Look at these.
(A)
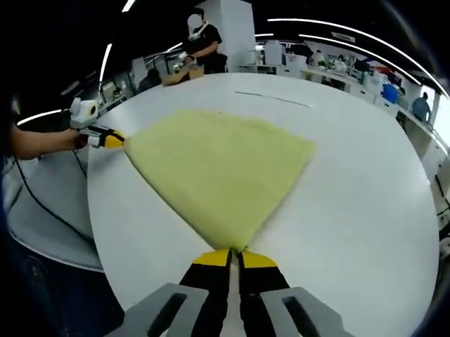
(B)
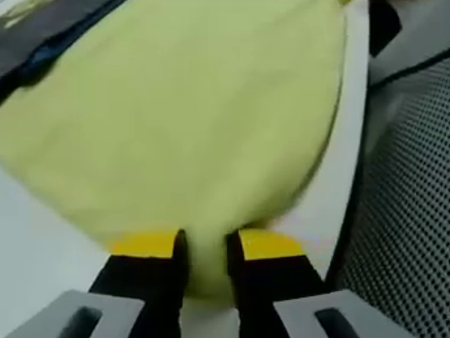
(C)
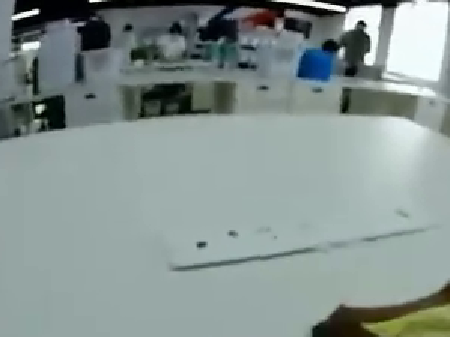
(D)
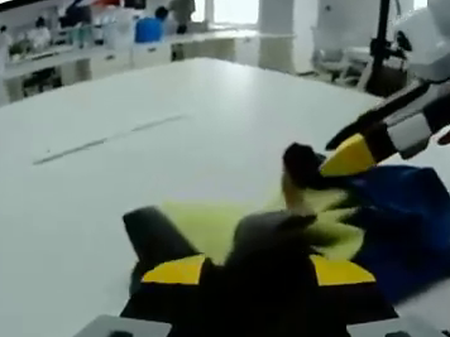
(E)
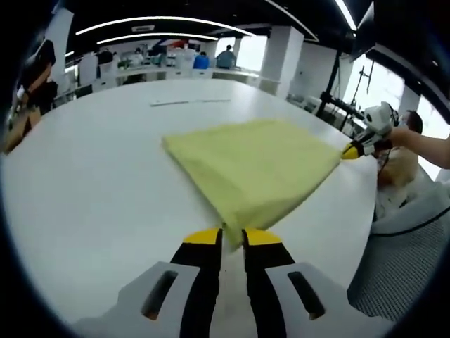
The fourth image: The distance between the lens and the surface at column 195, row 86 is 68.3 centimeters.
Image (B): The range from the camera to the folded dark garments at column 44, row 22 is 22.4 centimeters.
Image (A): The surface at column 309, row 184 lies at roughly 16.8 centimeters from the camera.
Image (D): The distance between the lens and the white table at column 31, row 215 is 24.9 centimeters.
